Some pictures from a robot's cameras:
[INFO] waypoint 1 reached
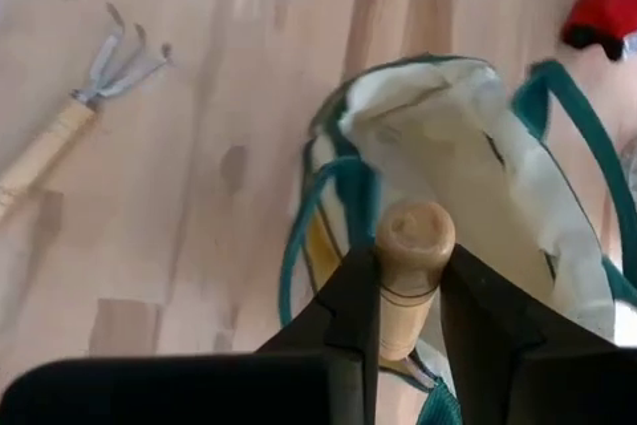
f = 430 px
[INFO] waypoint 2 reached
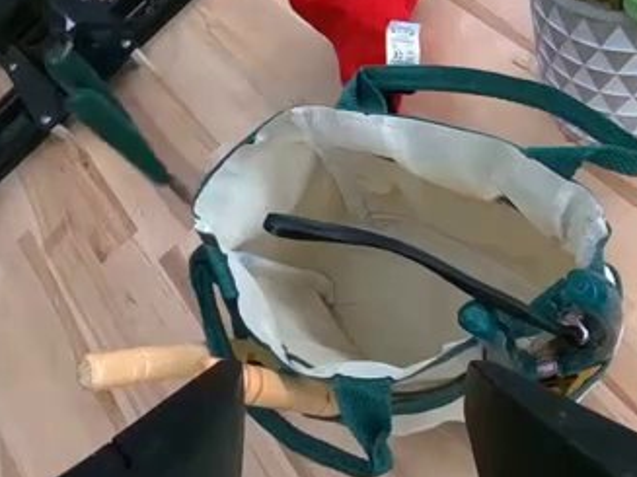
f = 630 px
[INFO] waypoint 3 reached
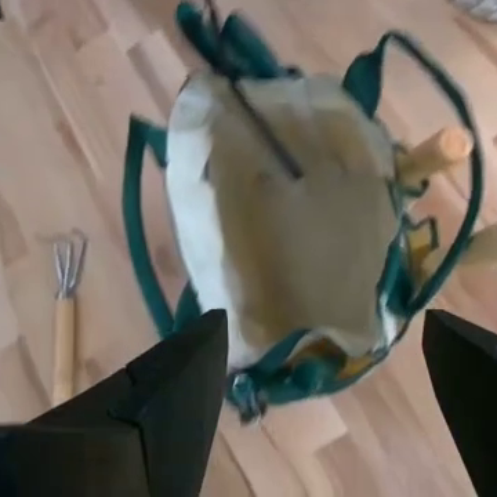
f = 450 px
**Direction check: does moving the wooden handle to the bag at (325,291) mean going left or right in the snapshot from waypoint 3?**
right

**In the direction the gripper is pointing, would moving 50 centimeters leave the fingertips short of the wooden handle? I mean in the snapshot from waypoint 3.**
no

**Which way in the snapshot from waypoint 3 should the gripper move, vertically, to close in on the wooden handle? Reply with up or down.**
down

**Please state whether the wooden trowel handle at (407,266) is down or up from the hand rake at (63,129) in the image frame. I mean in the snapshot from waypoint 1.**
down

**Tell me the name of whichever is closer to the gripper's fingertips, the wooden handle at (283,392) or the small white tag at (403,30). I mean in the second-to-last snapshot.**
the wooden handle

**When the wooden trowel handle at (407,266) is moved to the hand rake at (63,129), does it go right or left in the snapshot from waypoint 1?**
left

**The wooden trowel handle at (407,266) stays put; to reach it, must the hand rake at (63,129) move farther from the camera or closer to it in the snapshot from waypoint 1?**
closer

